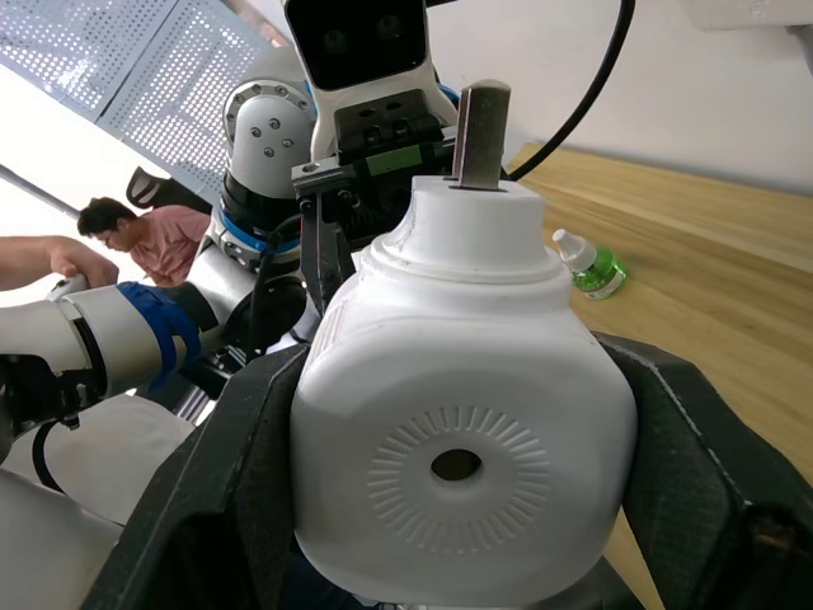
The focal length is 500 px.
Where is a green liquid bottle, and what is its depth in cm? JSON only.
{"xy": [600, 273], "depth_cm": 43.4}
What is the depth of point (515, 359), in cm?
7.1
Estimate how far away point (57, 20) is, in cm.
105.1
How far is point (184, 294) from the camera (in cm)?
32.2
